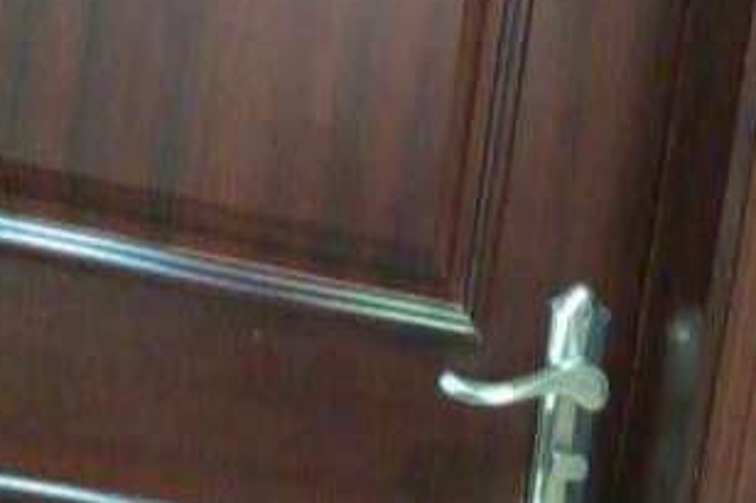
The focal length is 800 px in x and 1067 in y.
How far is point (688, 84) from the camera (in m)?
0.519
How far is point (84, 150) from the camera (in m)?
0.512
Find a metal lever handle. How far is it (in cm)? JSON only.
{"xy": [582, 383], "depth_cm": 51.2}
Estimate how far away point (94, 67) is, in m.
0.507
